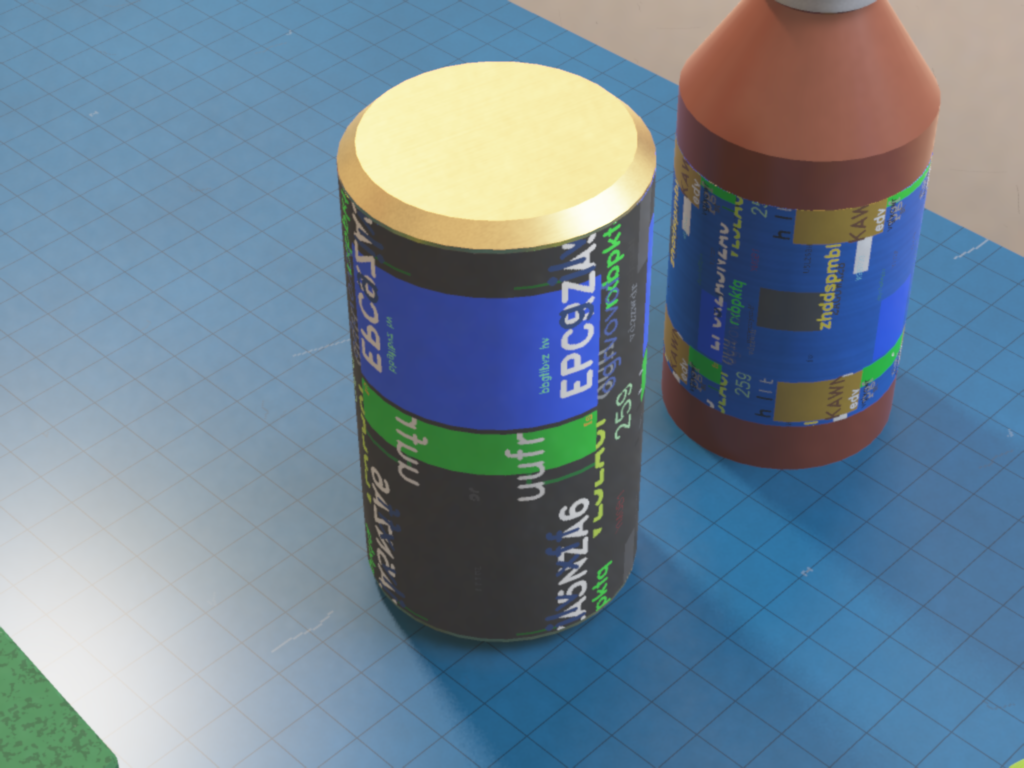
The estimated depth of the can at column 499, row 343 from the camera is 398 mm.
Of the spot at pixel column 946, row 123 and the spot at pixel column 234, row 632, the camera is farther from the spot at pixel column 946, row 123.
The camera sees the spot at pixel column 718, row 8 at a depth of 823 mm.
Along the camera's viewing axis, the spot at pixel column 98, row 272 is 570 mm out.
The z-distance from the camera to the spot at pixel column 882, row 378 is 499 mm.
Relative to the camera, the spot at pixel column 416, row 519 sits at a depth of 439 mm.
